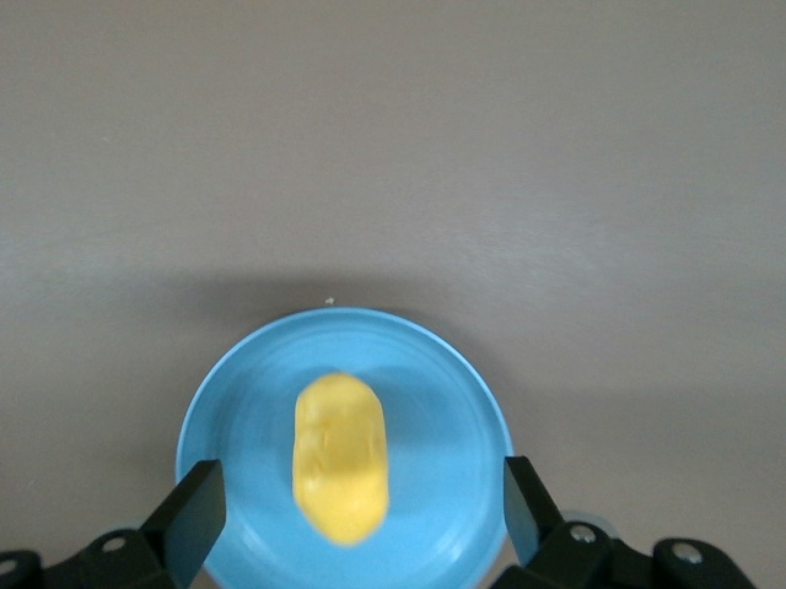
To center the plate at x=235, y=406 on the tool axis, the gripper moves 85 millimeters to the left and 21 millimeters down.
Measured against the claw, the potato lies left.
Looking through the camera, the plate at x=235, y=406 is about 286 millimeters away.
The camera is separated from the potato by 245 millimeters.
